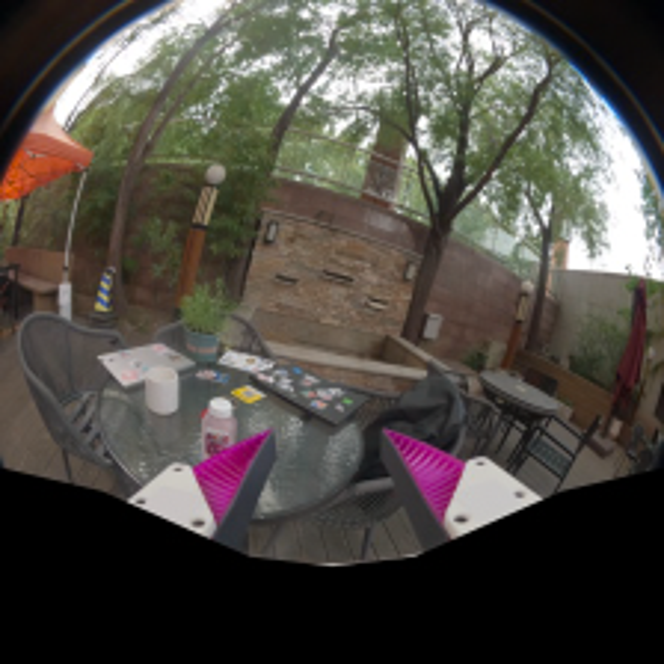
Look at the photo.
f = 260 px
Along the viewing direction, how far away is the spot at pixel [289, 481], in mm? Return JSON.
Answer: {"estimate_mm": 461}
How far back from the lens is the spot at pixel [217, 360], in mm? Return JSON.
Answer: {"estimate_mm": 948}
So which is further, the spot at pixel [336, 404] or the spot at pixel [128, 437]? Return JSON.
Answer: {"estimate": "spot at pixel [336, 404]"}
What's the depth of the spot at pixel [348, 449] in this frame, in mm? Return JSON.
Answer: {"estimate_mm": 633}
Depth-wise, the spot at pixel [283, 389] or the spot at pixel [291, 499]: which comes first? Return JSON.
Answer: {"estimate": "spot at pixel [291, 499]"}
What's the straight distance from the spot at pixel [283, 389] over to the spot at pixel [217, 360], in mm? Return JSON.
Answer: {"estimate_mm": 326}
